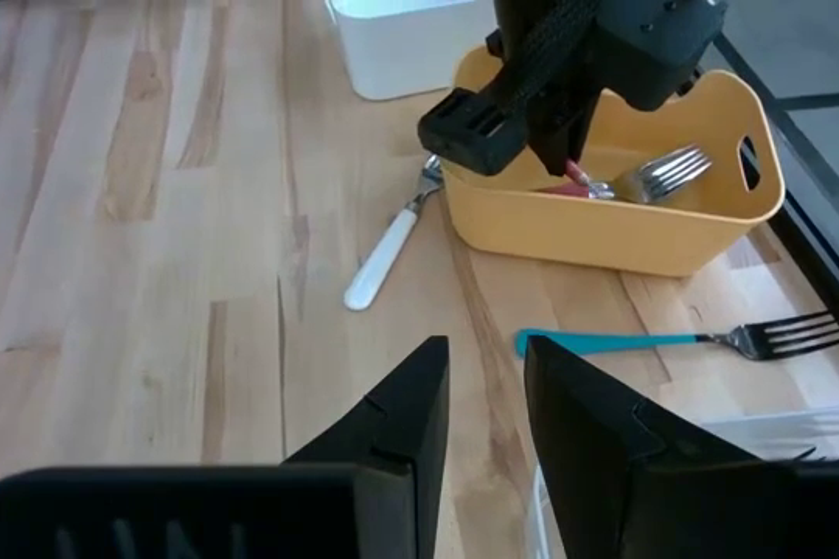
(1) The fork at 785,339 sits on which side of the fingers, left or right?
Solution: right
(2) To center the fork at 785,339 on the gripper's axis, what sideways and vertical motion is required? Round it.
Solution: 20 centimeters to the right / 9 centimeters down
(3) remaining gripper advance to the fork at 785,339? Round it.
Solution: about 19 centimeters
